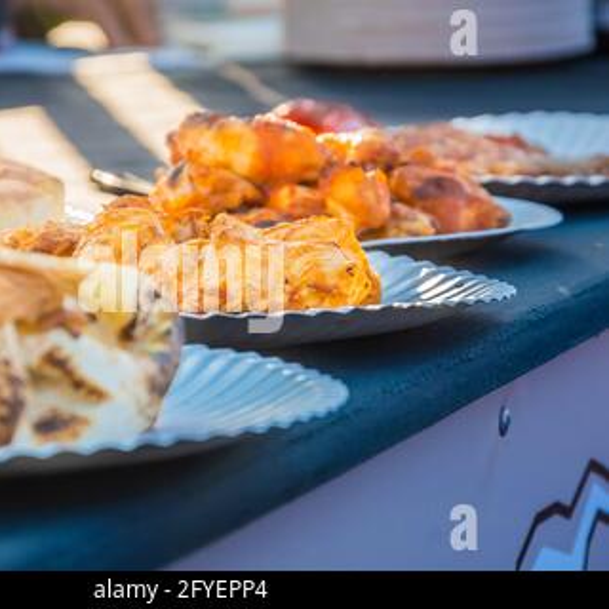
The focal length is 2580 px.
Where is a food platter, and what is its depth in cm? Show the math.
Location: (412, 242)
Edges: (92, 177), (556, 223)
Apparent span = √((556 − 92)² + (223 − 177)²) = 466 px
True span ≈ 24.2 cm
Depth = focal length × true span ÷ apparent span = 2580 × 24.2 ÷ 466 = 134.0 cm
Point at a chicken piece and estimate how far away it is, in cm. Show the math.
Location: (269, 267)
Edges: (147, 271), (370, 265)
Apparent span = √((370 − 147)² + (271 − 265)²) = 223 px
True span ≈ 9.2 cm
Depth = focal length × true span ÷ apparent span = 2580 × 9.2 ÷ 223 = 106.4 cm
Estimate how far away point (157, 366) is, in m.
0.886
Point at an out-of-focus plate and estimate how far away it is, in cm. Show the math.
Location: (335, 324)
Edges: (187, 339), (510, 286)
Apparent span = √((510 − 187)² + (339 − 286)²) = 327 px
True span ≈ 13.5 cm
Depth = focal length × true span ÷ apparent span = 2580 × 13.5 ÷ 327 = 106.5 cm
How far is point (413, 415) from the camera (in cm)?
102.7
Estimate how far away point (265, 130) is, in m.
1.254
